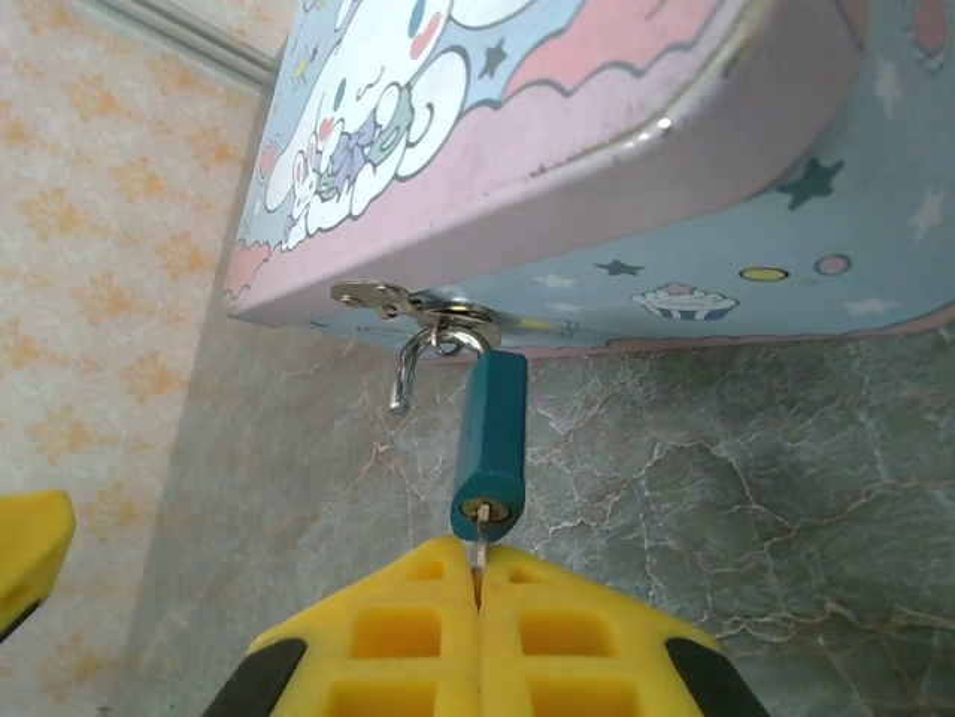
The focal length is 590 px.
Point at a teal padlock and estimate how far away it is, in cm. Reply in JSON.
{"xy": [488, 471], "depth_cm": 8.5}
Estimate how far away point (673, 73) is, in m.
0.049
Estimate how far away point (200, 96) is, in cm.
70.1
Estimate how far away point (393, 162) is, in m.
0.094
